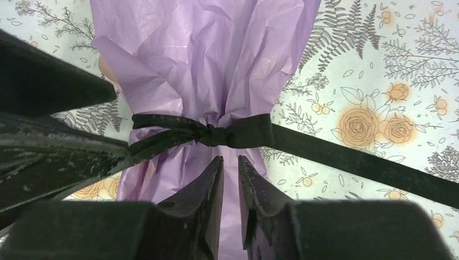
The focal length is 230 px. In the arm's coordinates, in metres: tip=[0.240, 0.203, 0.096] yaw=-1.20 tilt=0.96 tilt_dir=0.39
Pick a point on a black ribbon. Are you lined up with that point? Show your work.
Black ribbon: pixel (252, 132)
Where the gripper would land if it went straight down: (233, 159)
Gap right in the image ≈ 0.015 m
Gap up in the image ≈ 0.020 m
Image right, in the arm's axes = (cos(yaw), sin(yaw)) = (cos(-1.20), sin(-1.20)) = (0.362, -0.932)
Image up, in the arm's axes = (-sin(yaw), cos(yaw)) = (0.932, 0.362)
Move = gap right × image right + gap up × image up = 0.015 × (0.362, -0.932) + 0.020 × (0.932, 0.362) = (0.024, -0.007) m
Goal = tip + move = (0.240, 0.203) + (0.024, -0.007) = (0.264, 0.196) m
Length of the move = √(0.024² + (-0.007)²) = 0.025 m
Lined up (within 0.02 m)? 0.025 ≥ 0.02, so no
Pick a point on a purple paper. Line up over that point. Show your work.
Purple paper: pixel (201, 55)
Where the gripper would land if it went straight down: (233, 159)
Gap right in the image ≈ -0.027 m
Gap up in the image ≈ 0.089 m
Image right, in the arm's axes = (cos(yaw), sin(yaw)) = (cos(-1.20), sin(-1.20)) = (0.362, -0.932)
Image up, in the arm's axes = (-sin(yaw), cos(yaw)) = (0.932, 0.362)
Move = gap right × image right + gap up × image up = -0.027 × (0.362, -0.932) + 0.089 × (0.932, 0.362) = (0.073, 0.057) m
Goal = tip + move = (0.240, 0.203) + (0.073, 0.057) = (0.313, 0.260) m
Length of the move = √(0.073² + 0.057²) = 0.093 m
Lined up to begin with (within 0.02 m)? 0.093 ≥ 0.02, so no
